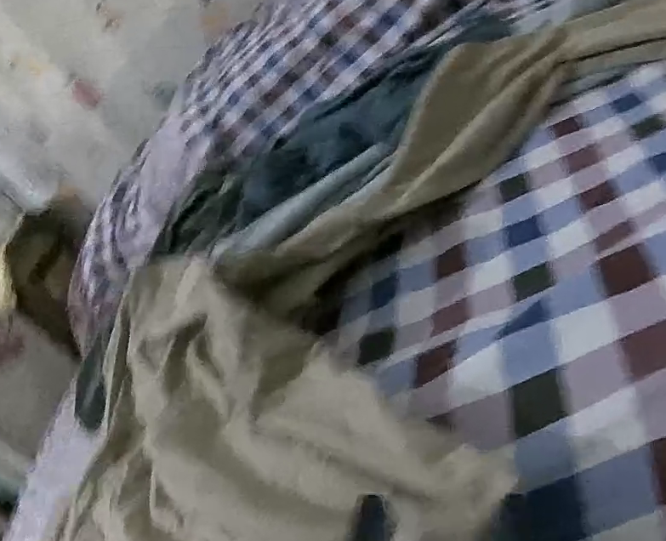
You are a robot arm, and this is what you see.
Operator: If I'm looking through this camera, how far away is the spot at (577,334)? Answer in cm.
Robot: 18.7 cm
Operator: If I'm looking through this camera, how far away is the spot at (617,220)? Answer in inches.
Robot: 9.5 in
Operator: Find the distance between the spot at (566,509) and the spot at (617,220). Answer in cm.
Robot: 16.0 cm
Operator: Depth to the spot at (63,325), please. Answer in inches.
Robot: 60.9 in
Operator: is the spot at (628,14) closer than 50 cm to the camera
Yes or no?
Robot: yes
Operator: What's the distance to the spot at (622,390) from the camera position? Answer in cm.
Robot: 15.5 cm
